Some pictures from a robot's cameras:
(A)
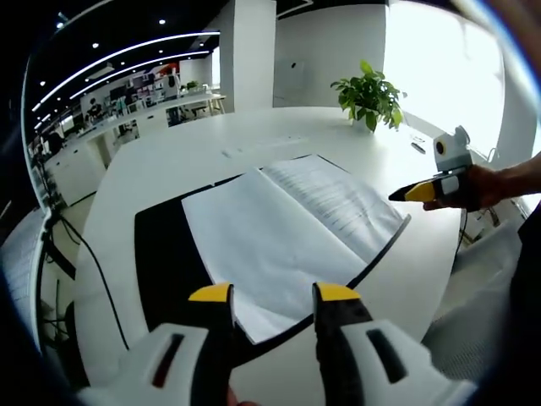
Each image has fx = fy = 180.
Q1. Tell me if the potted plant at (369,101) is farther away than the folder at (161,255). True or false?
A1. true

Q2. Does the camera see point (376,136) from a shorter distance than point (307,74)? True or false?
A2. true

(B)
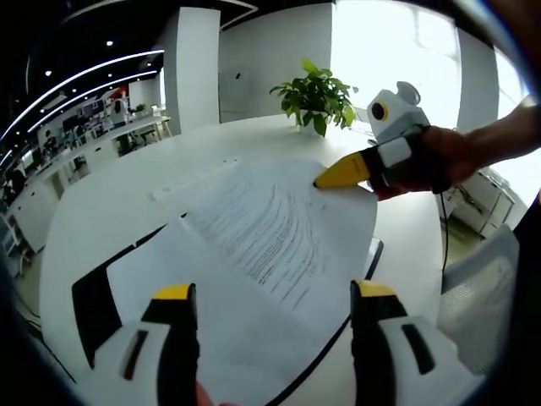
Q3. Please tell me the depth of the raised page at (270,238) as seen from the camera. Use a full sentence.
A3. From where the picture was taken, the raised page at (270,238) is about 26 cm away.

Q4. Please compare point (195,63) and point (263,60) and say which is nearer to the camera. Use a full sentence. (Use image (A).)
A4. Of point (263,60) and point (195,63), the one nearer the lens is point (263,60).

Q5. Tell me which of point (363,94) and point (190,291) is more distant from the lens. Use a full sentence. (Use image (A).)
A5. Of the two, point (363,94) and point (190,291), the farther is point (363,94).

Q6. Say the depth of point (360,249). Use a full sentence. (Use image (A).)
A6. The distance from the camera to point (360,249) is 24 cm.

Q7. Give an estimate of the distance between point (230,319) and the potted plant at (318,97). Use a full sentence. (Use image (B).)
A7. A straight line from point (230,319) to the potted plant at (318,97) would be 78 cm long.

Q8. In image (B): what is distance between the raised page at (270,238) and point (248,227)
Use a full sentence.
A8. Measured point to point, the raised page at (270,238) and point (248,227) are 4 cm apart.

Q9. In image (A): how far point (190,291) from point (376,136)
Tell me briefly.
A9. Straight-line distance, point (190,291) to point (376,136): 95 cm.

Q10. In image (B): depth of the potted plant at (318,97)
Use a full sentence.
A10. The potted plant at (318,97) has a depth from the camera of 64 cm.

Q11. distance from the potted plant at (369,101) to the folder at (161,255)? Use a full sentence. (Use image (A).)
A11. In the real scene, the potted plant at (369,101) and the folder at (161,255) are separated by 94 cm, point to point.

